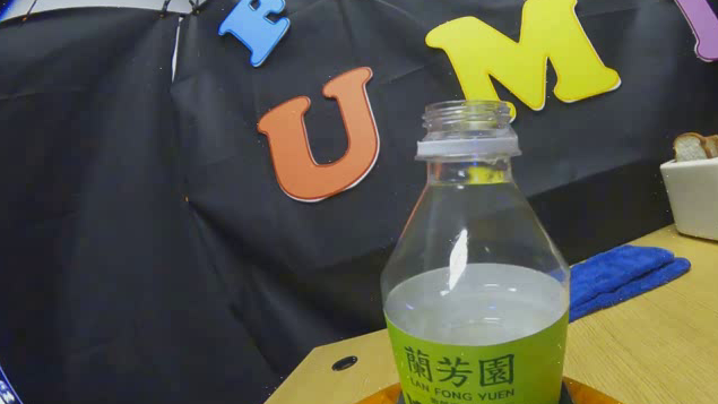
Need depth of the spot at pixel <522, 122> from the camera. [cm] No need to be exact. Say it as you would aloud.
sixty centimetres
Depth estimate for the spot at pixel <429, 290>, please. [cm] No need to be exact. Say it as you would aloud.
eight centimetres
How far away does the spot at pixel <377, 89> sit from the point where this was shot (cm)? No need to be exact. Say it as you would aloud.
seventy-three centimetres
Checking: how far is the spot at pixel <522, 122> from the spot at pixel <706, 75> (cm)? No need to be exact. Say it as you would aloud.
forty-five centimetres
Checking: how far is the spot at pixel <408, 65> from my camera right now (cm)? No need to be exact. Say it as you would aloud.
seventy-one centimetres
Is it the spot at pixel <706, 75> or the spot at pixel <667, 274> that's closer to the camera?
the spot at pixel <667, 274>
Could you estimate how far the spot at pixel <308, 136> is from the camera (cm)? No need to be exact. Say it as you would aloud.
seventy-nine centimetres
